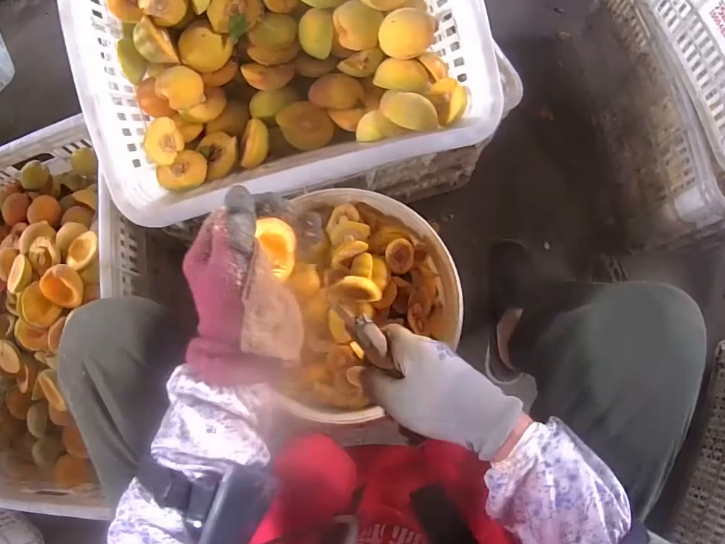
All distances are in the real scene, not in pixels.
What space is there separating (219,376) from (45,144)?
0.496 m

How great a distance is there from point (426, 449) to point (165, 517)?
1.118ft

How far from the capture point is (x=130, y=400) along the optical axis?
29.6cm

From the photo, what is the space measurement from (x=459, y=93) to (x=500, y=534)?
393 mm

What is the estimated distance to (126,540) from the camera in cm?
23.6

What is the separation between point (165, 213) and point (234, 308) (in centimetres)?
12.5

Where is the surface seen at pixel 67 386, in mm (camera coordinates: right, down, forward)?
(-231, 90, 291)

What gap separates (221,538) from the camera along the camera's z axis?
238mm

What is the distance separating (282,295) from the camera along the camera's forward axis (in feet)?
0.986

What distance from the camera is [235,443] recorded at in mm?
292

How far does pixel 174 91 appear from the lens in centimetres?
39.8

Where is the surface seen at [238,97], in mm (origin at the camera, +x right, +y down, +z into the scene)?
(-134, -198, 463)

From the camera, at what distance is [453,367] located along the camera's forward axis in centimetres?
30.9

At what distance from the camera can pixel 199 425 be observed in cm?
27.4

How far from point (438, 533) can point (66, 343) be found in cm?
35.1

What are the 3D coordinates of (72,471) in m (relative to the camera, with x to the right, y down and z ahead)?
(-0.380, 0.267, 0.462)

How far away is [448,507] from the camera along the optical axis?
36.2 centimetres
